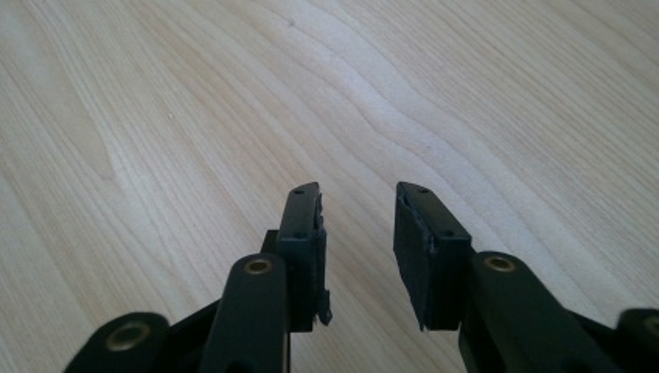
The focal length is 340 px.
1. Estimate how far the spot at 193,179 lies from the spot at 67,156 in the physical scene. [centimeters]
6.1 centimeters
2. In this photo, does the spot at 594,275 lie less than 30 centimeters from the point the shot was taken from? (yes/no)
yes
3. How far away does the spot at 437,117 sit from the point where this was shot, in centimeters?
15.4 centimeters
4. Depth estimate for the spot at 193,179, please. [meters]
0.149 meters
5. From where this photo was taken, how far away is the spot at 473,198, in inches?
5.7 inches
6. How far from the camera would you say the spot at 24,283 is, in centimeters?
14.1 centimeters
